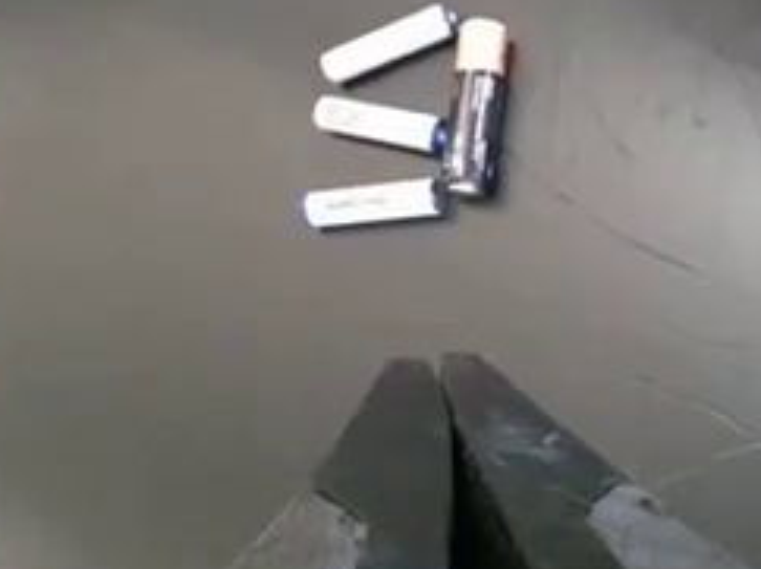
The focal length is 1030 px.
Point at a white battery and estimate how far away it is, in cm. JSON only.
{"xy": [422, 33], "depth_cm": 30.5}
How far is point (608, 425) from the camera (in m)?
0.25
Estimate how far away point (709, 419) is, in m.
0.24
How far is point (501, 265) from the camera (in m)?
0.28
